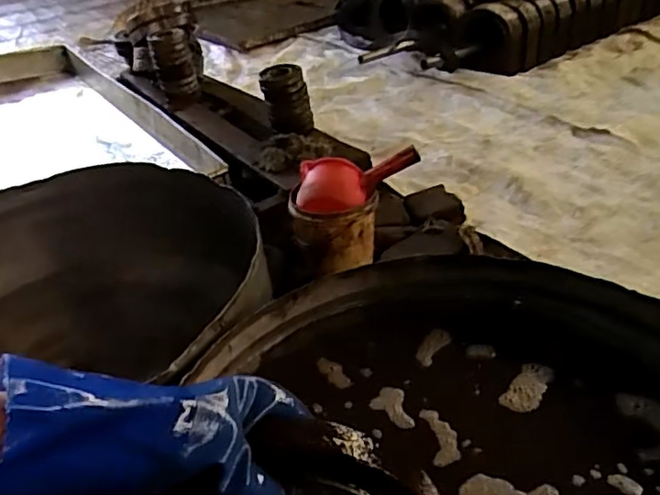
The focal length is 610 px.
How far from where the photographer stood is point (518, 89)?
2060mm

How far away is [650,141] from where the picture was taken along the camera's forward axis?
1.716 metres

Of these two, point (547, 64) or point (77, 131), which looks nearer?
point (77, 131)

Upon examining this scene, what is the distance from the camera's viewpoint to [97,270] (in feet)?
3.571

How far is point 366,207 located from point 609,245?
1.855ft

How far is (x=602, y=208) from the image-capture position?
1.487m

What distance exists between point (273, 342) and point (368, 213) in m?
0.523

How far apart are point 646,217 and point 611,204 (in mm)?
86

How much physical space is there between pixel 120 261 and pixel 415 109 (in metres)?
1.248

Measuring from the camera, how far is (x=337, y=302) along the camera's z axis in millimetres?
769

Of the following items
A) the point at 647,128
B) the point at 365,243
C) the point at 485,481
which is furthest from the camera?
the point at 647,128

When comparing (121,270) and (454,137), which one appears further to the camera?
(454,137)

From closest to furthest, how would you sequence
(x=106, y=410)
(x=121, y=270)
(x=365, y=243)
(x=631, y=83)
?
(x=106, y=410) → (x=121, y=270) → (x=365, y=243) → (x=631, y=83)

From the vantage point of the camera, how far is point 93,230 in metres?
1.077

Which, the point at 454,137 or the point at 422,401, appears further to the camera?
the point at 454,137

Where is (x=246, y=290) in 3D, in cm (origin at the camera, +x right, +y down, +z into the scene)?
(-10.5, 5.3, 76.0)

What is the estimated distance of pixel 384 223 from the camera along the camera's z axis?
4.805 feet

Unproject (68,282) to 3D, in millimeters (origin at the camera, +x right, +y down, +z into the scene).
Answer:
(-469, 63, 1078)

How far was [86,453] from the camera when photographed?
38.1 cm

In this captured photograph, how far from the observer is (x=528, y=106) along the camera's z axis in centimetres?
196.6

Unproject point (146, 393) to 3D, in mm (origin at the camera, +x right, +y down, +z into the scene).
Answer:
(-126, 100, 415)

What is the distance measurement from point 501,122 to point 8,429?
5.882ft

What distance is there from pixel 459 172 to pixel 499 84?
60.7cm
